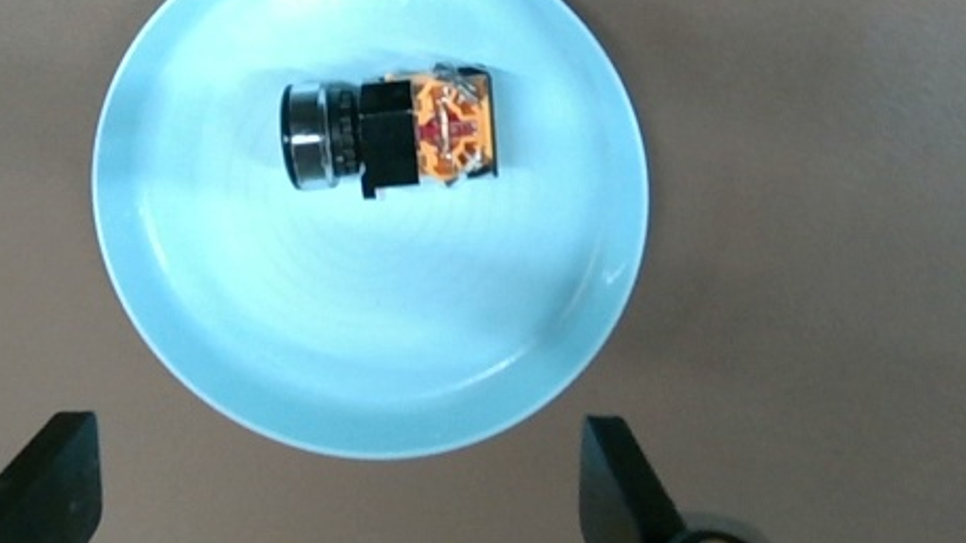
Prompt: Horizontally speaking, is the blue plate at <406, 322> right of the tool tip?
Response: Yes

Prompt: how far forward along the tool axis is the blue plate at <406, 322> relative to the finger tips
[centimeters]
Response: 13.0cm

